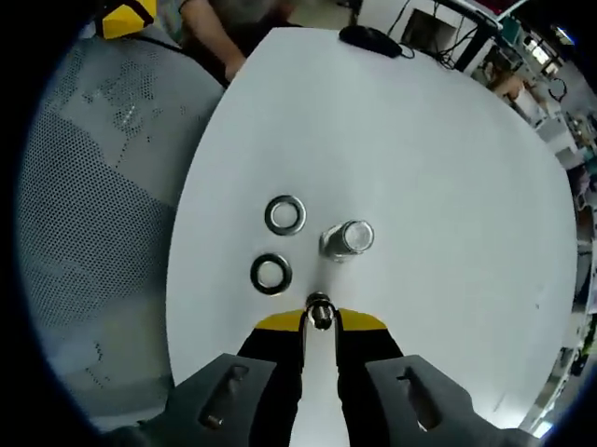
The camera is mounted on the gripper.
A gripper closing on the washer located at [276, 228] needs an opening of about 3.5 centimetres.
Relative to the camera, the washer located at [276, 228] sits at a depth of 16.7 centimetres.
